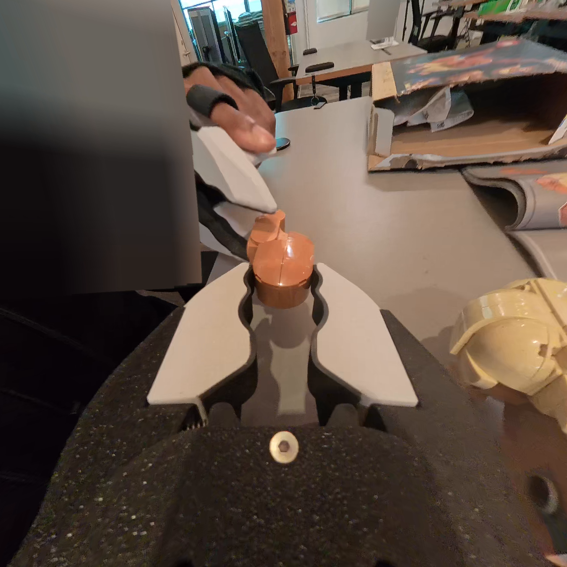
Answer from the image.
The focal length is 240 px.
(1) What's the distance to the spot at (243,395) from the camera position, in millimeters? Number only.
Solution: 75
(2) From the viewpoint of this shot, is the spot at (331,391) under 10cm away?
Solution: yes
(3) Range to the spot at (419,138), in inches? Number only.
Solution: 16.1
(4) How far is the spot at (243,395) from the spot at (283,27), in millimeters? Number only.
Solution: 3153
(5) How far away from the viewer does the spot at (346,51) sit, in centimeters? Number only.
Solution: 186.5
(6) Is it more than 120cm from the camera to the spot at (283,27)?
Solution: yes
